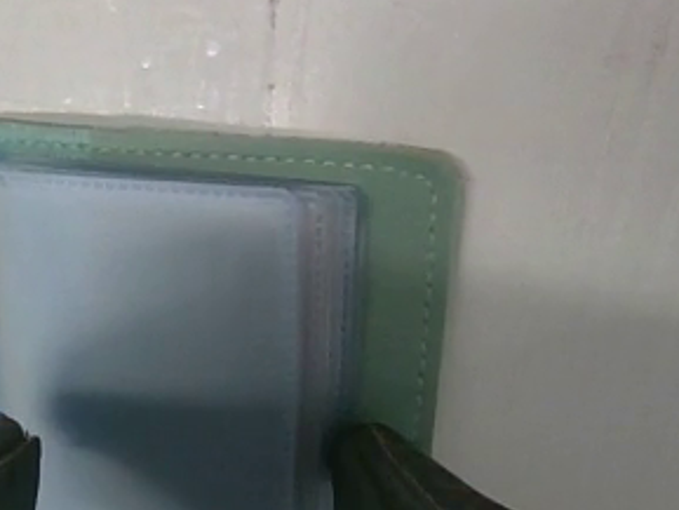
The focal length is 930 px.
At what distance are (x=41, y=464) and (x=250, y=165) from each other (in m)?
0.07

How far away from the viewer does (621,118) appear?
0.433ft

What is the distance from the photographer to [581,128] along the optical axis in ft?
0.44

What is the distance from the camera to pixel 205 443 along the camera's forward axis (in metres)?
0.15

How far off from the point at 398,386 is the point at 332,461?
0.052 ft

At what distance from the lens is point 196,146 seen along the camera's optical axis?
0.481 ft

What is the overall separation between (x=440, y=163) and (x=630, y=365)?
4.1 centimetres

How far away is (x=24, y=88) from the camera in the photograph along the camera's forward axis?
0.496ft

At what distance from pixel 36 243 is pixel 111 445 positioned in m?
0.04

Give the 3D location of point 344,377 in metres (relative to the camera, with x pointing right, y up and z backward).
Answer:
(0.000, -0.019, -0.147)

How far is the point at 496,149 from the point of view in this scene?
0.449 feet

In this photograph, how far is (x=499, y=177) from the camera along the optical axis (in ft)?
0.45

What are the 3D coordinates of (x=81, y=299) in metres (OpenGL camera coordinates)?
(-0.042, -0.007, -0.147)

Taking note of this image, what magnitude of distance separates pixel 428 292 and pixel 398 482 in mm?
40

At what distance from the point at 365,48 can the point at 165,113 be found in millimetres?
33

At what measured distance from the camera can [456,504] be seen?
0.338 feet

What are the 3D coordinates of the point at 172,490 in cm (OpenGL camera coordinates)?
(-2.9, -4.0, -15.4)

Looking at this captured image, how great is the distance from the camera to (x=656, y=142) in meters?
0.13
